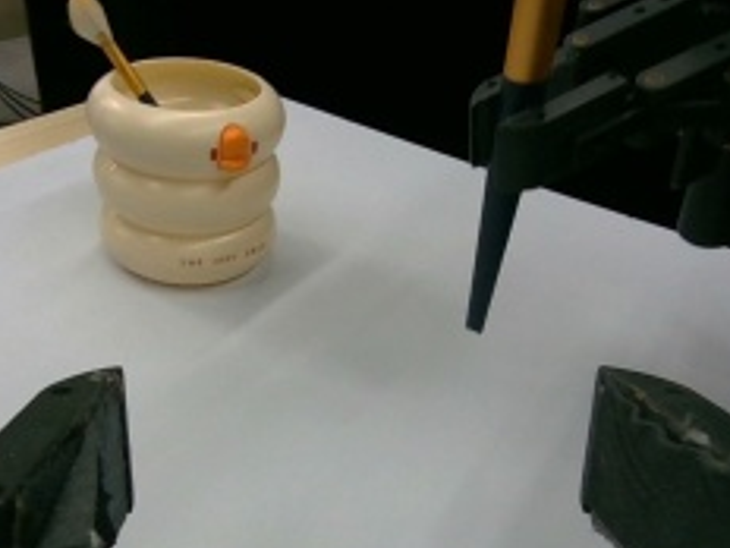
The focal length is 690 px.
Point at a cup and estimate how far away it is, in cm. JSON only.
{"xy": [187, 174], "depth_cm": 33.7}
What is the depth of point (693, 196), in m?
0.275
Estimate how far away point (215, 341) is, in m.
0.354
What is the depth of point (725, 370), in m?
0.379
